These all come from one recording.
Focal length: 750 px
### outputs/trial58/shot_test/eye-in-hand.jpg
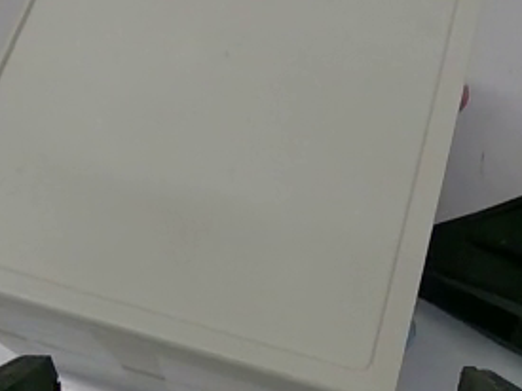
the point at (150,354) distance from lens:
11 in
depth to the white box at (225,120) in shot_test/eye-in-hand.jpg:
11 in
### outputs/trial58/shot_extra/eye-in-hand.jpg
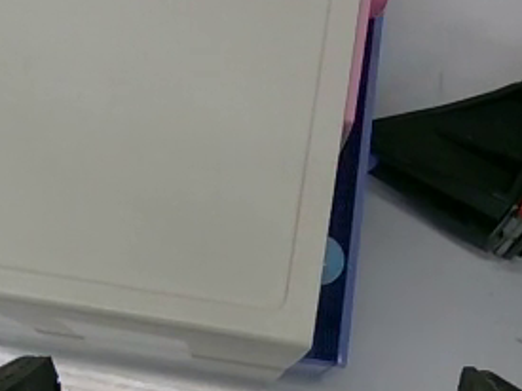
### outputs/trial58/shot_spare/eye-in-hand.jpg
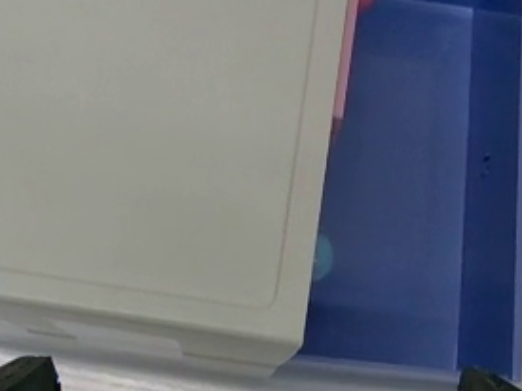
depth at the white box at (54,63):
10 in
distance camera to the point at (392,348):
15 in
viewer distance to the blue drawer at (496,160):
15 in
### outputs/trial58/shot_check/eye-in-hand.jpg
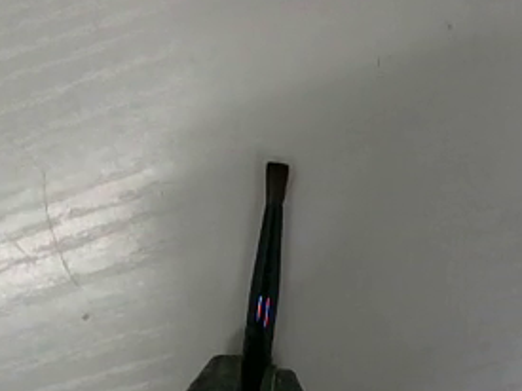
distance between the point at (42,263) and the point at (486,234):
3 in
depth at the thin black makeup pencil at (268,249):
6 in
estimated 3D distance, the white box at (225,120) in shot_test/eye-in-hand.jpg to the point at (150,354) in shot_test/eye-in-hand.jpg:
4 in
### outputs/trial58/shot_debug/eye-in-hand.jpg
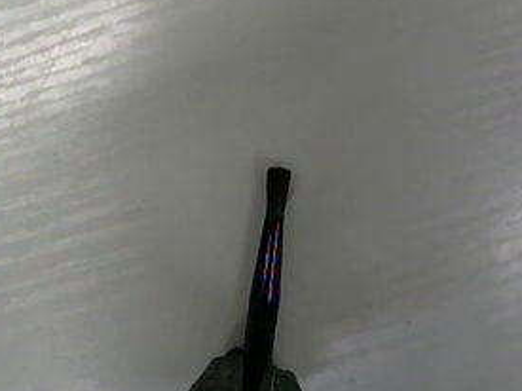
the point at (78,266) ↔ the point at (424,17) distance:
3 in
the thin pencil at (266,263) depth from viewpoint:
6 in
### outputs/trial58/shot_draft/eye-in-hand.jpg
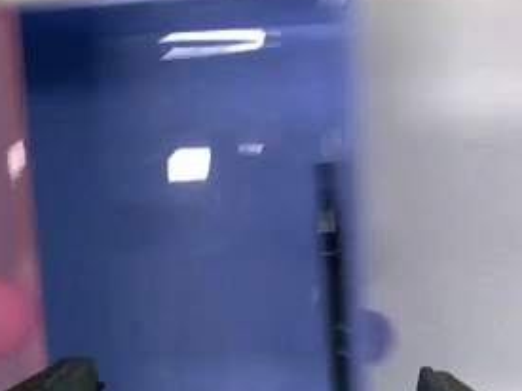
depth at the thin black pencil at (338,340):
12 in
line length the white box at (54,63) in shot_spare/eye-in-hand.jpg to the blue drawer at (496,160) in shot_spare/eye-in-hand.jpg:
9 in
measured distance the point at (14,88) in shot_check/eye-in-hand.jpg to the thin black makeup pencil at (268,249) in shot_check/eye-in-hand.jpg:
2 in
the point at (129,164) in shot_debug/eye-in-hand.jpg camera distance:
5 in
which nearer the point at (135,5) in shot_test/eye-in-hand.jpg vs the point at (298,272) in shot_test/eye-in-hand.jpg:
the point at (298,272) in shot_test/eye-in-hand.jpg
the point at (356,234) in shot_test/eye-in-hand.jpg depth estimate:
10 in
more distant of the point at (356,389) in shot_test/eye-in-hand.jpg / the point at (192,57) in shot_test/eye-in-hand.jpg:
the point at (192,57) in shot_test/eye-in-hand.jpg
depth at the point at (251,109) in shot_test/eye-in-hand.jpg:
11 in
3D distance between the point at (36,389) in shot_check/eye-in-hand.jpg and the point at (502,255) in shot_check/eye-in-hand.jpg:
4 in
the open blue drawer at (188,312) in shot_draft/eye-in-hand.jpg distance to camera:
12 in
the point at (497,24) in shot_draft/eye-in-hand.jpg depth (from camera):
11 in
